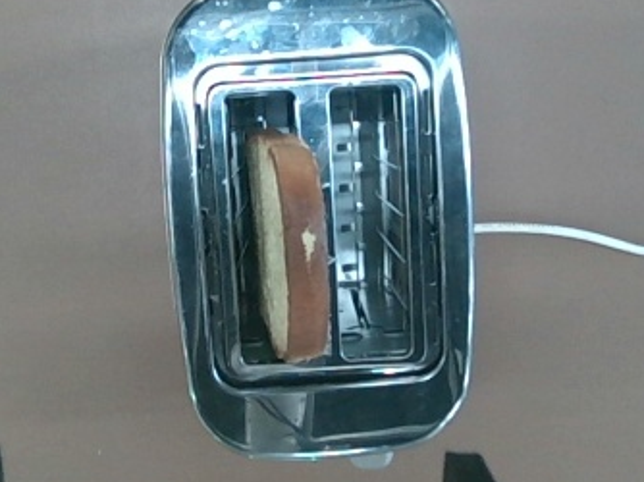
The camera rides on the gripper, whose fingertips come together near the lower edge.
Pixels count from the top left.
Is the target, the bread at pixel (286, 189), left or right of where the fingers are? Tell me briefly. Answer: Right, I think.
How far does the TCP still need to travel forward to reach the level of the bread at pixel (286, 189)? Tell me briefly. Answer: 16cm.
